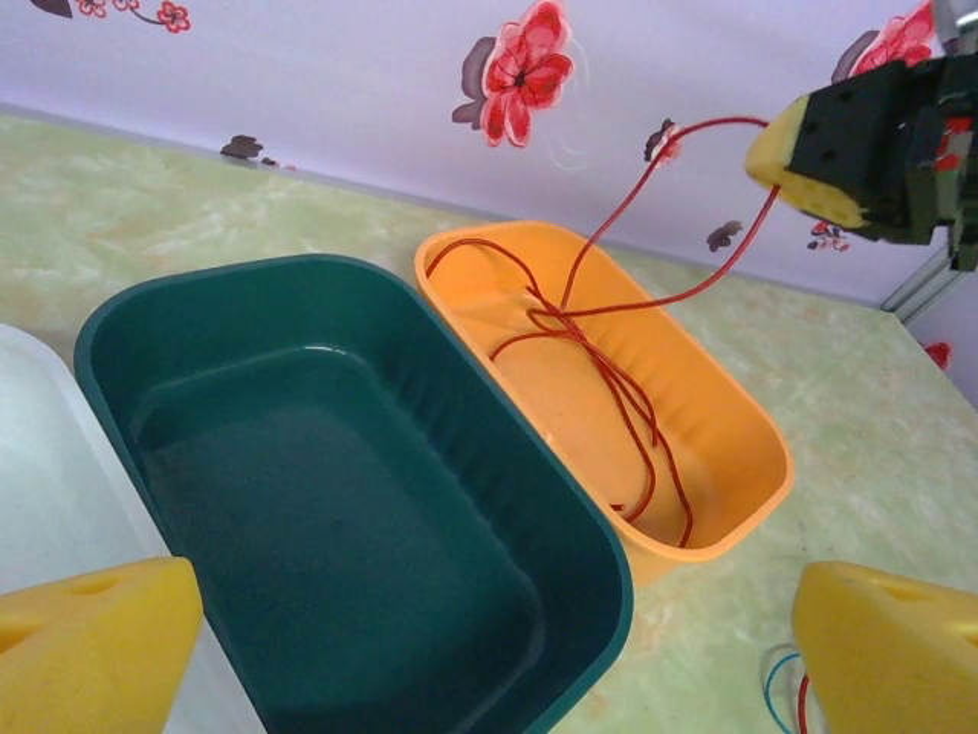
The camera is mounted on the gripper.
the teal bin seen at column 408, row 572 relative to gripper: Left 4 cm, down 15 cm, forward 13 cm.
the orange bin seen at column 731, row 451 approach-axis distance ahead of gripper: 25 cm.
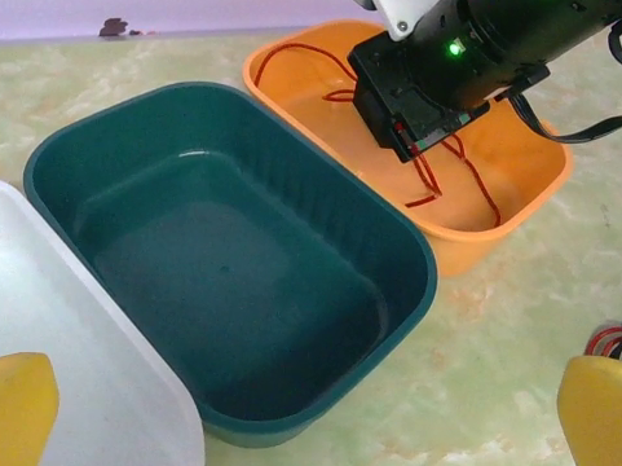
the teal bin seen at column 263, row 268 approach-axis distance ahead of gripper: 21 cm.
